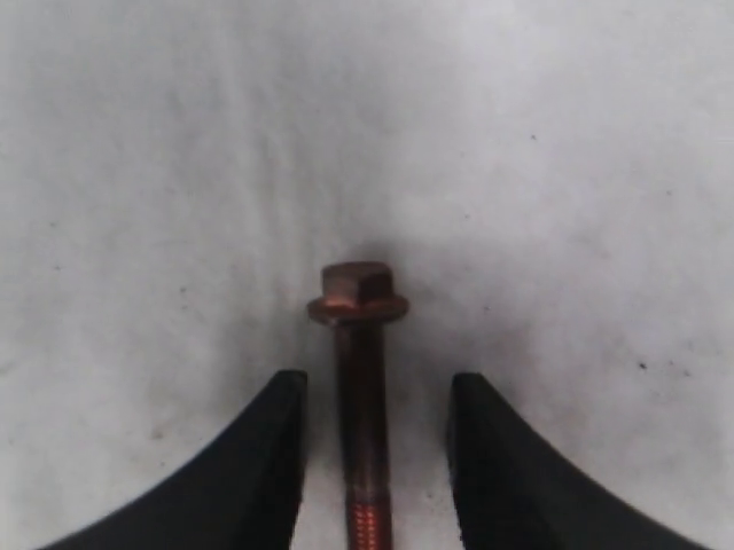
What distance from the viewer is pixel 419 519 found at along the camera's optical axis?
5.11 inches

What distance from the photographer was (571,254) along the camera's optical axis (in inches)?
4.86

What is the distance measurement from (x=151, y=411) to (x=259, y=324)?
0.032 metres

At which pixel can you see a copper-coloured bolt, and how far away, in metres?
[361,367], 0.117 metres

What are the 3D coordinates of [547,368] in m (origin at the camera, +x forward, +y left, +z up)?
(0.126, -0.040, -0.026)

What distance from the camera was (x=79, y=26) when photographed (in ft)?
0.398

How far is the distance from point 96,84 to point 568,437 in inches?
5.06

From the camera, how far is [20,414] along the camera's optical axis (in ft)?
0.426

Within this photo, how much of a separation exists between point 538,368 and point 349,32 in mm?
84

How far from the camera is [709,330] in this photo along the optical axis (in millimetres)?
124

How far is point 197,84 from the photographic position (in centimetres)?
12.2

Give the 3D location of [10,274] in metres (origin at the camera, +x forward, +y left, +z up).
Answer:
(0.127, 0.079, -0.005)

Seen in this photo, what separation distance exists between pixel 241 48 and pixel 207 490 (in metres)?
0.088

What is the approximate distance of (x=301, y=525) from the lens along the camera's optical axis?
0.429 ft

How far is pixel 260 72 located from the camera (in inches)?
4.77

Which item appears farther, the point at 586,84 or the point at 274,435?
the point at 586,84
